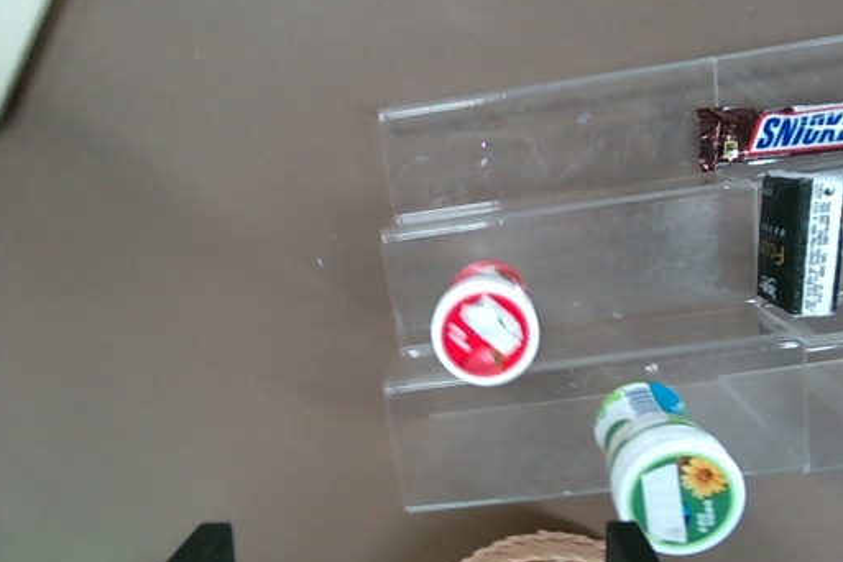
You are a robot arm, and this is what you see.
Q1. From the camera's view, which way should the gripper move to get away from the sunflower: left or right?
A1. Left.

Q2. If we keep only the pixel columns to the left of the white lid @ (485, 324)'s center, is the sunflower's center kept?
A2. No.

Q3. Viewed upside down, would the sunflower look higher in the photo than the white lid?
A3. Yes.

Q4. Sliding a ruler held flat across the picture from its bottom edge upward, which of the white lid or the sunflower does the ruler reach first?
A4. The sunflower.

